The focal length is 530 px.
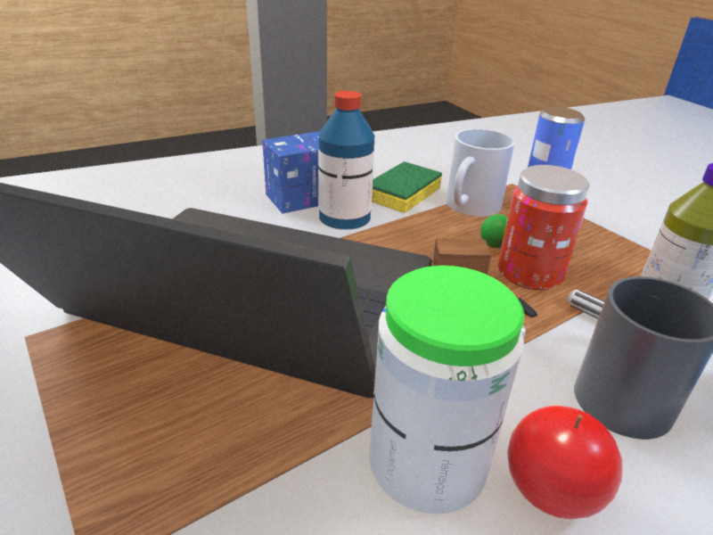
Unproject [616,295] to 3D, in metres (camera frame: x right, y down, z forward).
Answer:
(0.203, 0.022, 0.416)

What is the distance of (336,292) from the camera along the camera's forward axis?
28.3cm

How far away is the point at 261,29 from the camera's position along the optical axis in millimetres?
1536

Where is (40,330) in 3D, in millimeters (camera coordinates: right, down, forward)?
(-290, 58, 488)

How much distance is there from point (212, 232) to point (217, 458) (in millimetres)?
186

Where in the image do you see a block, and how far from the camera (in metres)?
[463, 254], 0.559 metres

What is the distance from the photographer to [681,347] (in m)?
0.356

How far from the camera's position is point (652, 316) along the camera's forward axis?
430 mm

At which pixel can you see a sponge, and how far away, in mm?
(405, 186), 711 mm

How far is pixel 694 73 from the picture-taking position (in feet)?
3.836

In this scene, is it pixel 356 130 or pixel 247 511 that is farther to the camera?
pixel 356 130

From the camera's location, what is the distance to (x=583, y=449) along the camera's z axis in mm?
321

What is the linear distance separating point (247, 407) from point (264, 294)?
142 millimetres

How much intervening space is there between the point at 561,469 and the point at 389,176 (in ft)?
1.617

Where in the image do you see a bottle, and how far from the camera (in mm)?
(346,165), 614 mm

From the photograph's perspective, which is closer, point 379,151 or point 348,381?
point 348,381

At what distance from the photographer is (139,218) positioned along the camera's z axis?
290 mm

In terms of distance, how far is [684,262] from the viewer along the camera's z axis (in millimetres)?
497

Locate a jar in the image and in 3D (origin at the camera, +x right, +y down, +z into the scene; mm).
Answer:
(442, 385), at (45, 62, 281)

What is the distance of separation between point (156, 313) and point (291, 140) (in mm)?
347

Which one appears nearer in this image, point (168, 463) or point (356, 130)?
point (168, 463)
